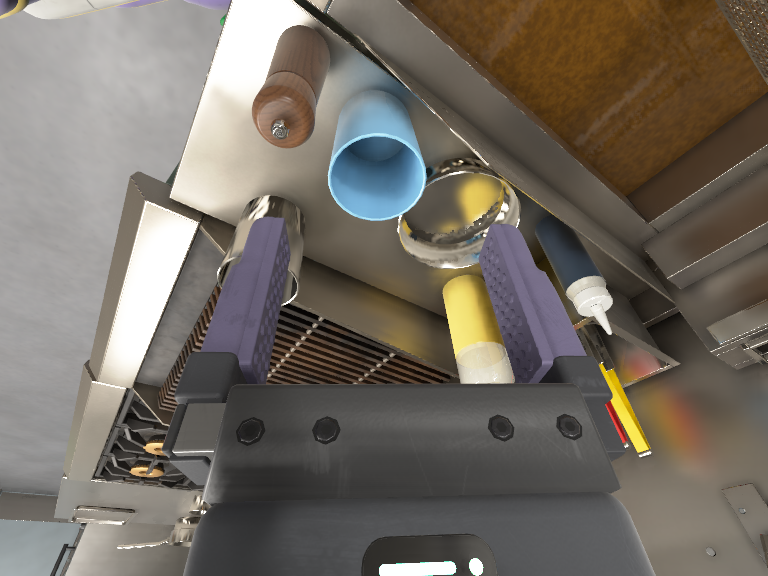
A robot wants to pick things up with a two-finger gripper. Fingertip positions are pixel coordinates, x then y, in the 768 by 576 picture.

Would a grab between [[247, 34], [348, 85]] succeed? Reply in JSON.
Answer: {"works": false, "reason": "slips"}

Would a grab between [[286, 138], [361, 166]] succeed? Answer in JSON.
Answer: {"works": false, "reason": "finger_hits_object"}

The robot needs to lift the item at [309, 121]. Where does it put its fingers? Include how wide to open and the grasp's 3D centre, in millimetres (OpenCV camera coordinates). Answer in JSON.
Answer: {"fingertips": [[244, 81], [328, 122]], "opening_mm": 69, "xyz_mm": [-77, -150, 296]}

